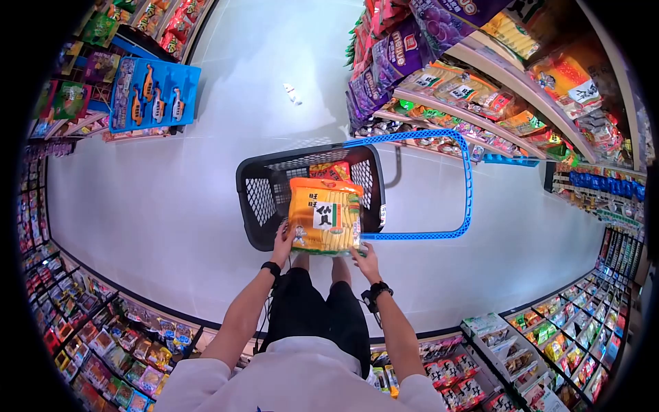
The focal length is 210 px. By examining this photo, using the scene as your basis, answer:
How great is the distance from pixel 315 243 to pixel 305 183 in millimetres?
243

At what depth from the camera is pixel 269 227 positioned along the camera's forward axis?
0.992 m

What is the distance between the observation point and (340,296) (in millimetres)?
738

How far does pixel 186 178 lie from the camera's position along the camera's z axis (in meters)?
1.149

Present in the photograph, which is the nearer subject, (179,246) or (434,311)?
(179,246)

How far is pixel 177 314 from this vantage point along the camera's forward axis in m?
1.205

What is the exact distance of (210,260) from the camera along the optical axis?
1318 mm

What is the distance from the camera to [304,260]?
98.7 cm

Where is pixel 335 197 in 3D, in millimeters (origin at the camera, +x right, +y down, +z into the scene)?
(-14, -54, 771)

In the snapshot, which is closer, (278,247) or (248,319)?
(248,319)

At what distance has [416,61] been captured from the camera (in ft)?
1.006

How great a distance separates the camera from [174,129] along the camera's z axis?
3.468ft

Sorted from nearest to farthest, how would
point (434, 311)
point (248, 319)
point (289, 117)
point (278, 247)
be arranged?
point (248, 319)
point (278, 247)
point (289, 117)
point (434, 311)

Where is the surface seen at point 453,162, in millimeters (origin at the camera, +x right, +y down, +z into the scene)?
(742, -320, 1204)

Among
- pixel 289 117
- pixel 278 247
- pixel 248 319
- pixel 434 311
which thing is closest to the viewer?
pixel 248 319

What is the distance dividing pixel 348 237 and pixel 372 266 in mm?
148

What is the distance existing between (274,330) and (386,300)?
1.035ft

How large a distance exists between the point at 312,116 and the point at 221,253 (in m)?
1.114

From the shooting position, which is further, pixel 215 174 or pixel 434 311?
pixel 434 311

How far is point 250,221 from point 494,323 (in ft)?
7.074

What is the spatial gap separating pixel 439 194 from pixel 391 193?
12.16 inches

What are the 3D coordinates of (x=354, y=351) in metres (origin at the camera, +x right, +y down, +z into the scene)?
(0.039, 0.365, 0.467)

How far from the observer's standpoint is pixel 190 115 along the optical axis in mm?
965
